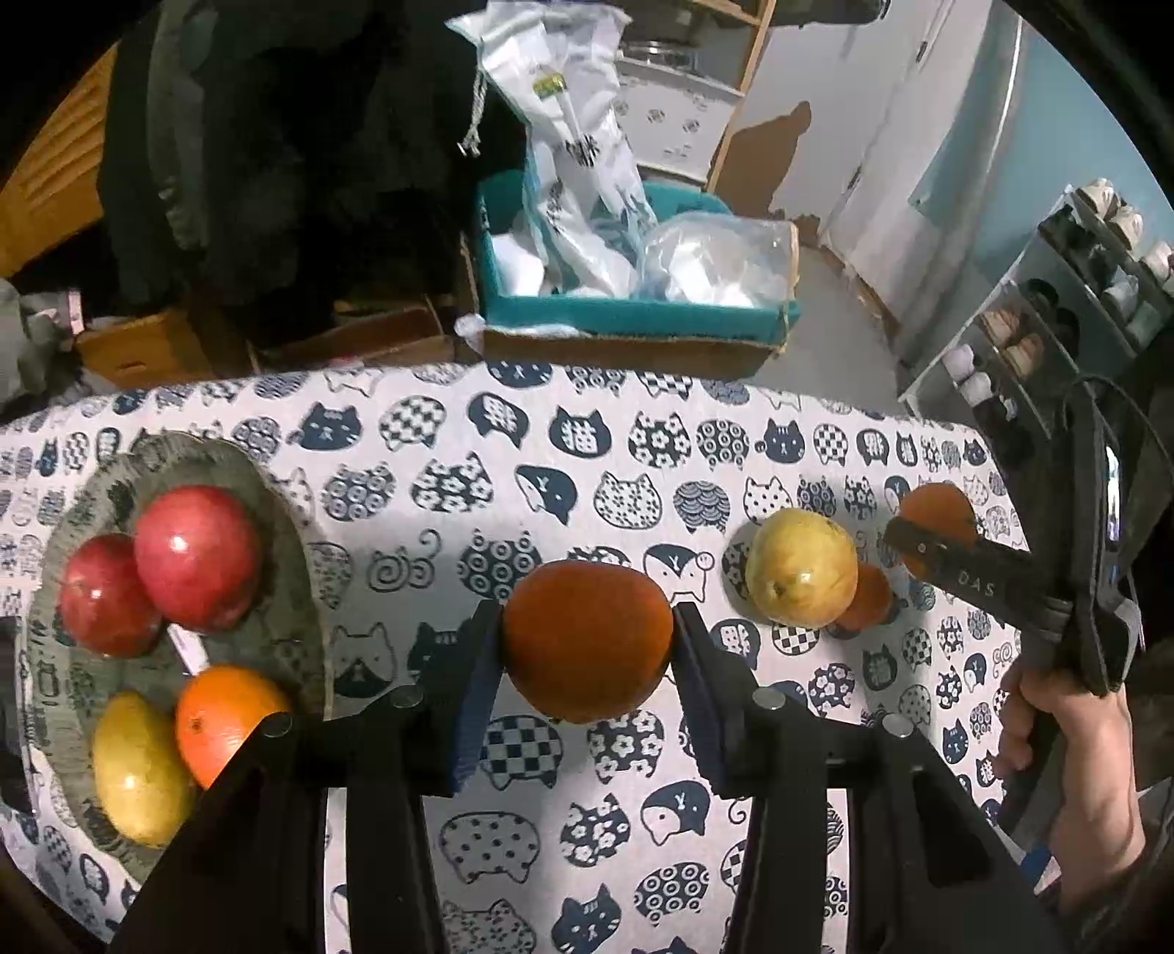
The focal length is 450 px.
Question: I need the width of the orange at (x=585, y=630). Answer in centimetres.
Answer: Approximately 4.0 cm.

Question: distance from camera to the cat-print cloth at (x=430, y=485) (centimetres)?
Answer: Approximately 21.7 cm.

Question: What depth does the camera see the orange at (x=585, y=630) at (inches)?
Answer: 3.8 in or so.

